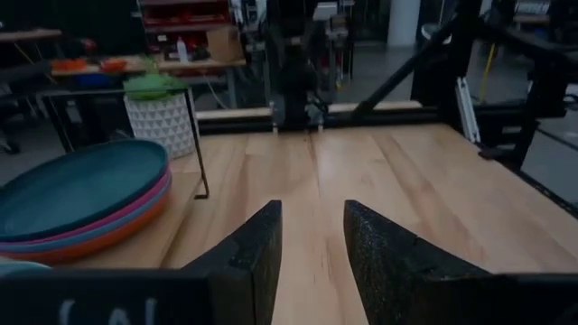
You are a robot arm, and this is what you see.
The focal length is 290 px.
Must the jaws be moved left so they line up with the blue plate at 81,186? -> yes
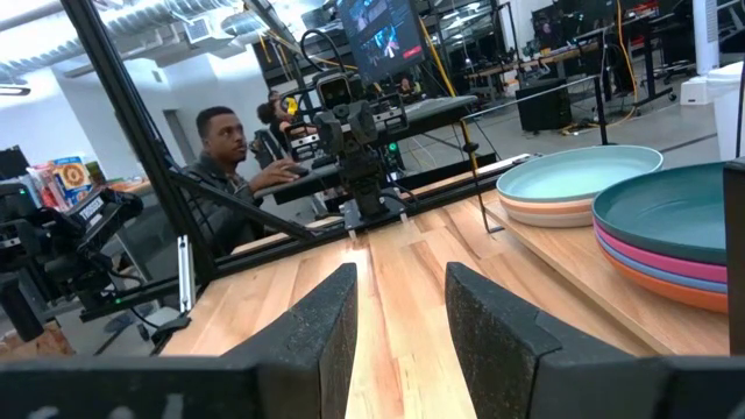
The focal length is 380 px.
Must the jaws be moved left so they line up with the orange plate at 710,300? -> no
